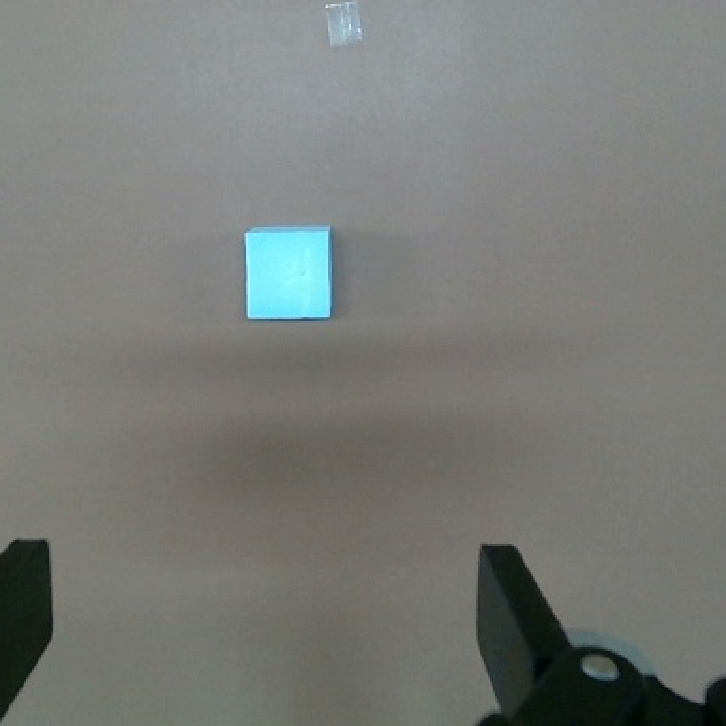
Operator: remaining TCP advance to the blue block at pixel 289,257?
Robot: That'd be 35 centimetres.
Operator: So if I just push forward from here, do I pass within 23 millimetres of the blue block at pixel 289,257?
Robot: No
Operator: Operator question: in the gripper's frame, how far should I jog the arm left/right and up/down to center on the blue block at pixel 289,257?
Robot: The gripper should go 1 centimetre left and 5 centimetres up.
